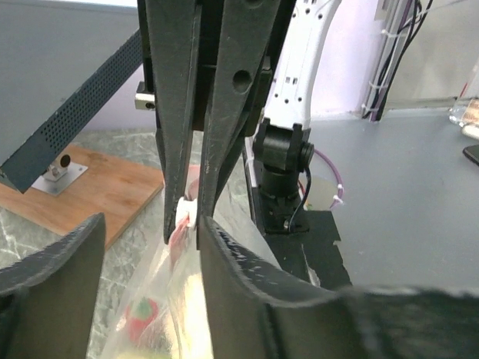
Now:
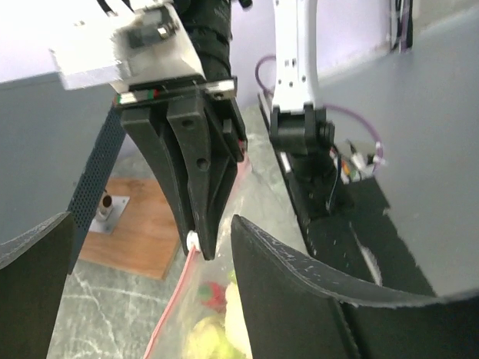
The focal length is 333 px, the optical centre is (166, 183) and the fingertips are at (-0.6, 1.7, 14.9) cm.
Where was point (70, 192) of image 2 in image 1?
[53, 107]
